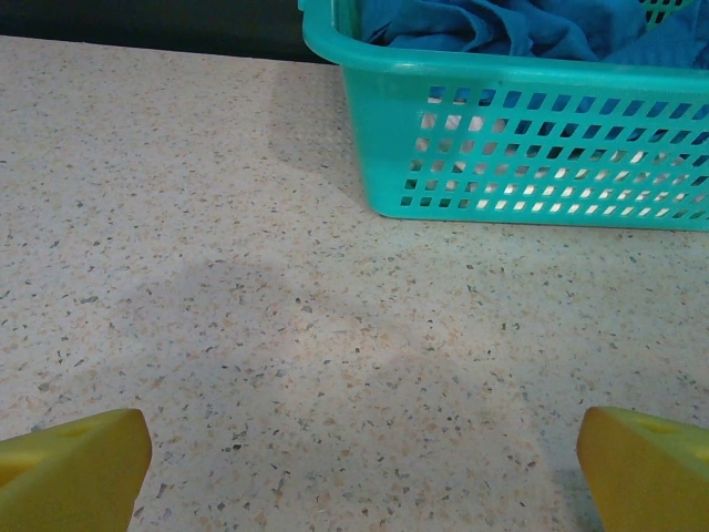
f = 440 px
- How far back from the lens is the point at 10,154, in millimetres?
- 270 mm
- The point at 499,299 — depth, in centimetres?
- 21.9 cm
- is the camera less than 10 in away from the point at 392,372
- Yes
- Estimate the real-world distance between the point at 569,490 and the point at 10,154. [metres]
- 0.352 m
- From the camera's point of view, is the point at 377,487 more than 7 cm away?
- Yes
